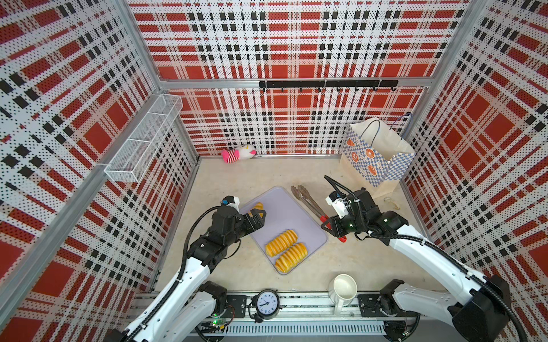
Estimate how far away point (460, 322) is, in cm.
43.2
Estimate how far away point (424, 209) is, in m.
1.009
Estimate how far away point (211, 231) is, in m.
0.586
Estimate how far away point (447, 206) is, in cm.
86.3
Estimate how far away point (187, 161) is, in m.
1.192
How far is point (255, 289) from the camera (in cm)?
78.9
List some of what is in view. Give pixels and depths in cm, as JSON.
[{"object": "blue checkered paper bag", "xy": [375, 152], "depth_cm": 88.0}, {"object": "aluminium base rail", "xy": [369, 315], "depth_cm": 72.5}, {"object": "black round clock", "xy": [265, 305], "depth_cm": 72.8}, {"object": "pink white plush toy", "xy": [229, 156], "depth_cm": 115.1}, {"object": "white mug", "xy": [343, 289], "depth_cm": 78.6}]
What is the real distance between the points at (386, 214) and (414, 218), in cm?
56.0
